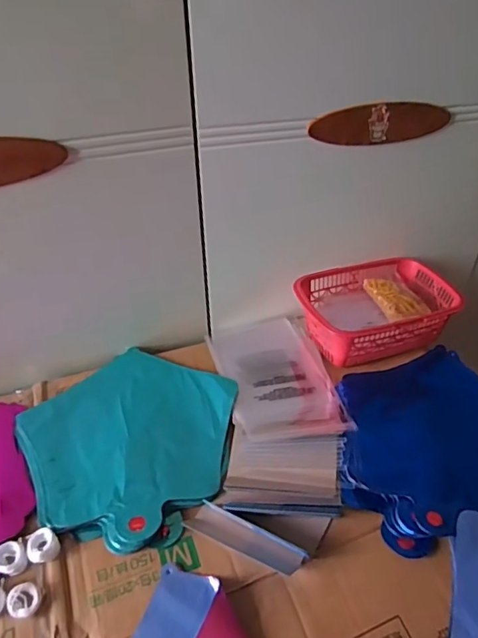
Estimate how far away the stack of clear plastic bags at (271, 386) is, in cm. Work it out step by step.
Endpoints: (261, 320), (301, 437)
Actual span ≈ 15.9 cm
Span in pixels = √((301 - 261)² + (437 - 320)²) = 124 px
Focal length ≈ 510 px
Depth = focal length × actual span / span in pixels = 510 × 15.9 / 124 = 65.4 cm
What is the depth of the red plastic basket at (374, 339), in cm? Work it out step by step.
Endpoints: (306, 329), (456, 289)
Actual span ≈ 21.7 cm
Span in pixels = √((456 - 306)² + (329 - 289)²) = 155 px
Depth = focal length × actual span / span in pixels = 510 × 21.7 / 155 = 71.4 cm
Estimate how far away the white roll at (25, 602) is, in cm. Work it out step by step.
Endpoints: (23, 582), (23, 618)
Actual span ≈ 3.1 cm
Span in pixels = 618 - 582 = 36 px
Depth = focal length × actual span / span in pixels = 510 × 3.1 / 36 = 43.9 cm
